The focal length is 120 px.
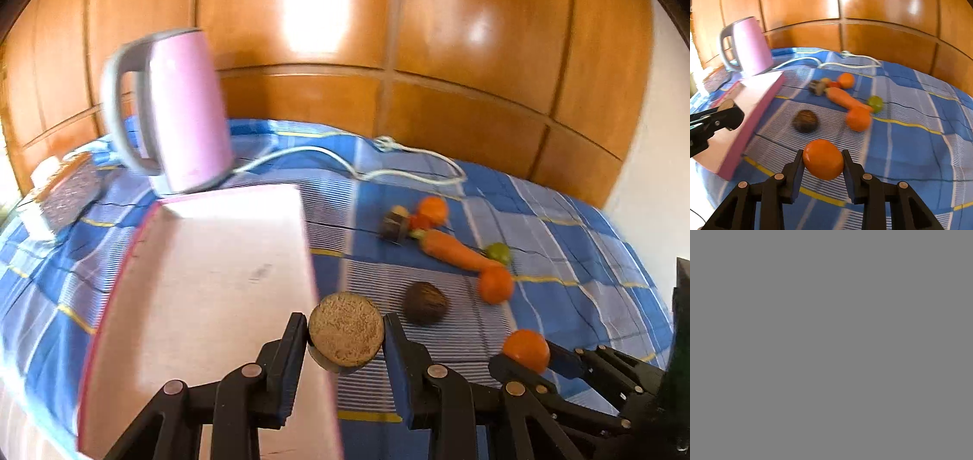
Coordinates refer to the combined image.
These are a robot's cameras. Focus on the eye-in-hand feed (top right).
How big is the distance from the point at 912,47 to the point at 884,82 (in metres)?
0.257

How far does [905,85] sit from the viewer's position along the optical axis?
0.301 meters

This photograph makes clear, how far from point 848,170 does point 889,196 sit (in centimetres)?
3.6

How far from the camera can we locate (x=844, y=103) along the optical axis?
0.753 ft

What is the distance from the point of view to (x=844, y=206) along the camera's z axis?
0.112 meters

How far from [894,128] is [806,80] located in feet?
0.801

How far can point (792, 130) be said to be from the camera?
19.9 centimetres

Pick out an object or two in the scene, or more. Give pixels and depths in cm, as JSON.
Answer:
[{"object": "orange", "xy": [823, 159], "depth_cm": 9.5}]

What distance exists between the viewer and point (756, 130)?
0.197 metres

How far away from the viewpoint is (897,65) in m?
0.383

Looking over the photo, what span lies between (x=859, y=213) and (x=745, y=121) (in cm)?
21.3

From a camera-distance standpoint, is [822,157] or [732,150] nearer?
[822,157]

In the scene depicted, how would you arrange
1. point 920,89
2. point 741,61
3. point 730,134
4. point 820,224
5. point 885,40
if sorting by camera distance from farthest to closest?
point 885,40
point 741,61
point 920,89
point 730,134
point 820,224

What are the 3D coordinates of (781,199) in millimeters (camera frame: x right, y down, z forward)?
(-29, 50, 57)

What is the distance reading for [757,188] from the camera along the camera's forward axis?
0.060 metres

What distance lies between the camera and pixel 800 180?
8.3 cm

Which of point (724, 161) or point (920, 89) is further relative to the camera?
point (920, 89)

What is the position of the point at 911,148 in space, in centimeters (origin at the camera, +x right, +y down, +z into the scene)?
(13.0, 5.2, 16.3)
